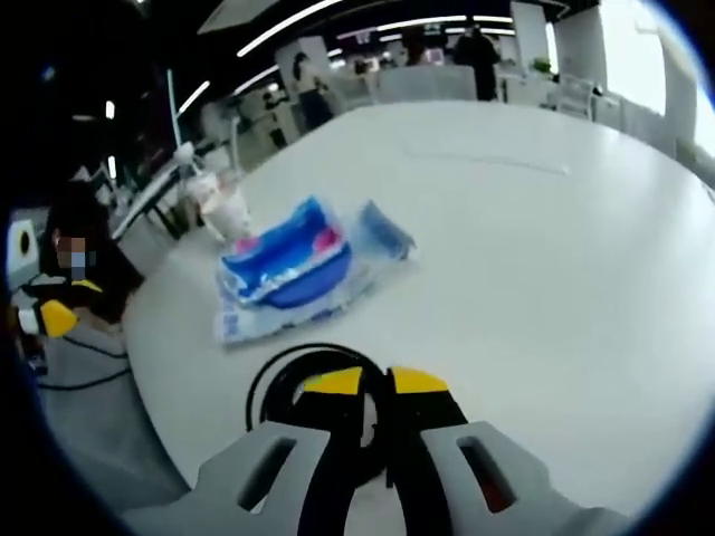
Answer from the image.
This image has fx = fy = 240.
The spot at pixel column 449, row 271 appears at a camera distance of 20.1cm.
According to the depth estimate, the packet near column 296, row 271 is 22.4cm from the camera.
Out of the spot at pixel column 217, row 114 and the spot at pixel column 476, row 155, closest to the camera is the spot at pixel column 476, row 155.
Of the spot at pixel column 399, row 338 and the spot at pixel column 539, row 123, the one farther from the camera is the spot at pixel column 539, row 123.
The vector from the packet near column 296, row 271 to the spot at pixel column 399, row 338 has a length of 11.8cm.
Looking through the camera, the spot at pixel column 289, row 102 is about 317.2cm away.
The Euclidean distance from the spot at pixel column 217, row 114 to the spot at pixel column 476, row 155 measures 513.2cm.
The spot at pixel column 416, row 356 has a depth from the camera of 15.8cm.
